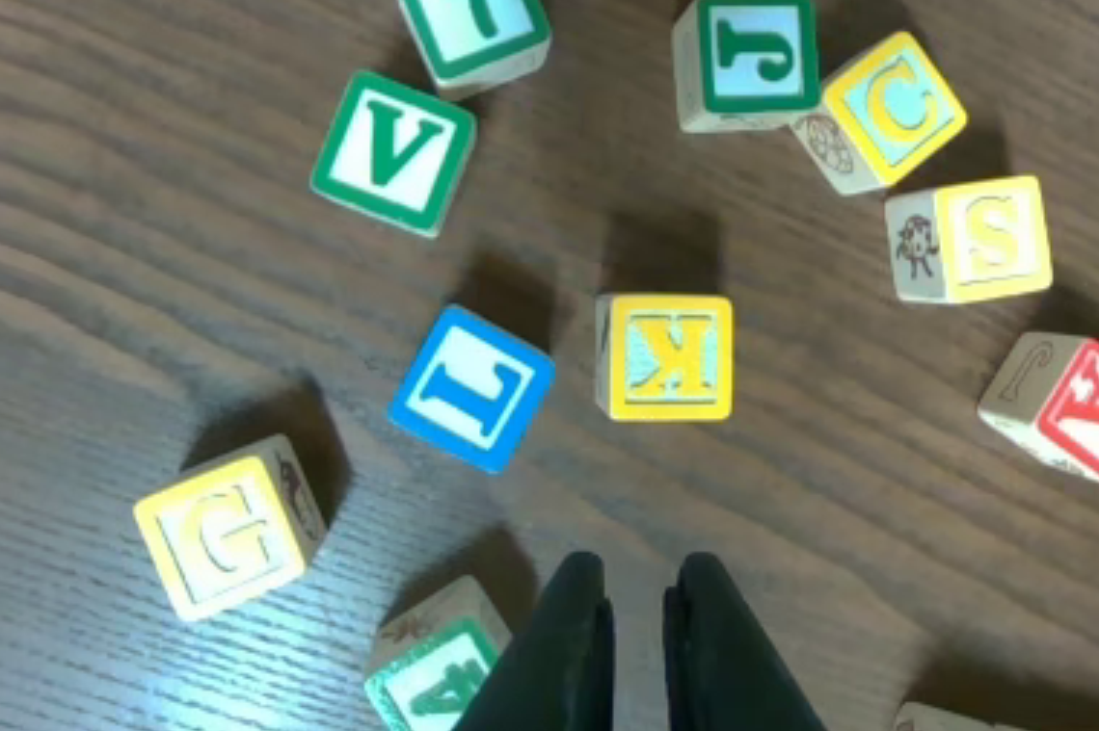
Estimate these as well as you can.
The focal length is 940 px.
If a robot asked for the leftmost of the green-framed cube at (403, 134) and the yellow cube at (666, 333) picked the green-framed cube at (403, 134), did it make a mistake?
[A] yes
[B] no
[B] no
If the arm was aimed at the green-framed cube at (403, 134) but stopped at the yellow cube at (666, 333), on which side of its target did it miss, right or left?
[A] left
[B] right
[B] right
